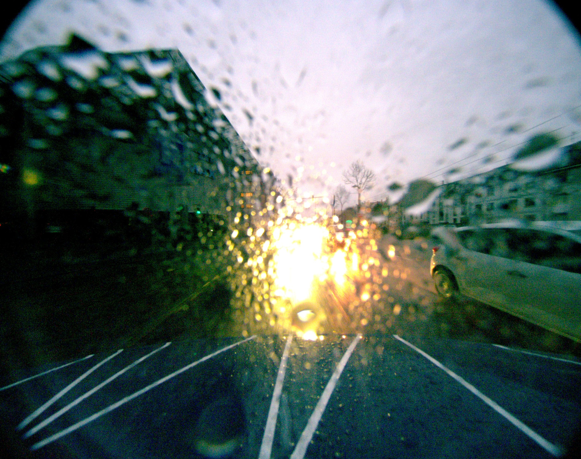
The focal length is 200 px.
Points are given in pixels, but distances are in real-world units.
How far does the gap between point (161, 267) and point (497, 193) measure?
58.3m

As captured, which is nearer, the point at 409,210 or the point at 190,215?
the point at 190,215

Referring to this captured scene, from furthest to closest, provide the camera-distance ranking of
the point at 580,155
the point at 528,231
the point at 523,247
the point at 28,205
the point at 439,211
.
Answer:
the point at 439,211, the point at 580,155, the point at 528,231, the point at 28,205, the point at 523,247

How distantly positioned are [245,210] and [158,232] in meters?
32.7

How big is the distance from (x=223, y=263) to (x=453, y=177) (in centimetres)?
2902

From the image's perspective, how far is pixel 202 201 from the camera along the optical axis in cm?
3223

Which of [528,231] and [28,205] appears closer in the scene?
[28,205]

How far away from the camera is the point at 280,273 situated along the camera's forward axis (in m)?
7.42

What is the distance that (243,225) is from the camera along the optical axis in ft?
174

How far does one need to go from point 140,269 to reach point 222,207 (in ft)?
102

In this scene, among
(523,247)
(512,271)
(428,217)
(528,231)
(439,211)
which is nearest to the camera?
(512,271)

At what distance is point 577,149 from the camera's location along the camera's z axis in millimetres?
31641

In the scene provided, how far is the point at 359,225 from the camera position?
26.9 metres

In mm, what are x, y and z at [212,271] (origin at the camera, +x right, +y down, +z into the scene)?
(-3073, 1560, 7931)

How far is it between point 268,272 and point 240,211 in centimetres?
4731

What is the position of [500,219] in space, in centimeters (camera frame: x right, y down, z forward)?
(4211, -239, 4119)

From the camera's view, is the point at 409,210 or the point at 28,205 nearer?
the point at 28,205

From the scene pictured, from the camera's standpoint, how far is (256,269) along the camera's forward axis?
27.5 feet

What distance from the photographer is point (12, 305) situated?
12.5 ft

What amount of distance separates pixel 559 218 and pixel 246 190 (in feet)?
189

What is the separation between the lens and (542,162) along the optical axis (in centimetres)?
3445

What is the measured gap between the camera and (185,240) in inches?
852

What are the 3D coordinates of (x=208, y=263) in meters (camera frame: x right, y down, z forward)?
(-3.91, 1.49, 9.57)
